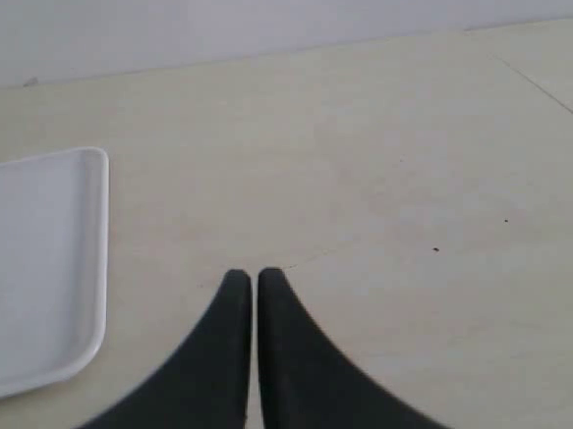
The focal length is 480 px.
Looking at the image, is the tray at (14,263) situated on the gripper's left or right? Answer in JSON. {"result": "left"}
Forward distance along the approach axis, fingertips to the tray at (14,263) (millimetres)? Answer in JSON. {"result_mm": 221}
